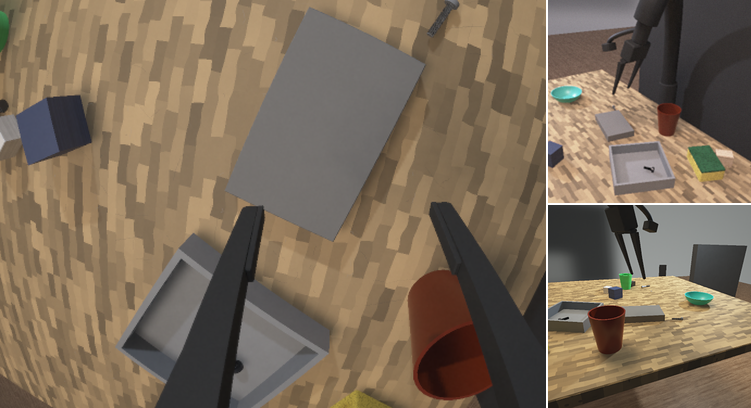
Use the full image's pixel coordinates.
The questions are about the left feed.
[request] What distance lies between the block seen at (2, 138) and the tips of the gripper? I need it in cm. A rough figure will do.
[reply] 34cm
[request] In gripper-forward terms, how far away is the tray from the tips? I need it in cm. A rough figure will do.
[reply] 8cm
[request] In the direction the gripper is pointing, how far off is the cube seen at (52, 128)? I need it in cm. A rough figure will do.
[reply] 11cm
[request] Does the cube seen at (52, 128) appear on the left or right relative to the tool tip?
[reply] Left
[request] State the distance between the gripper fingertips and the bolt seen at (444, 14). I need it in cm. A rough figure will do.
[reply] 19cm
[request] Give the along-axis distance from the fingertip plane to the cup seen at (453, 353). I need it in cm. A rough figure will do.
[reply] 3cm
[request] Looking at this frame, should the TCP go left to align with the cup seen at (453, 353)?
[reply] No
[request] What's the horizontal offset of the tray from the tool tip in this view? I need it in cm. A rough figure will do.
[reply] Left: 7cm
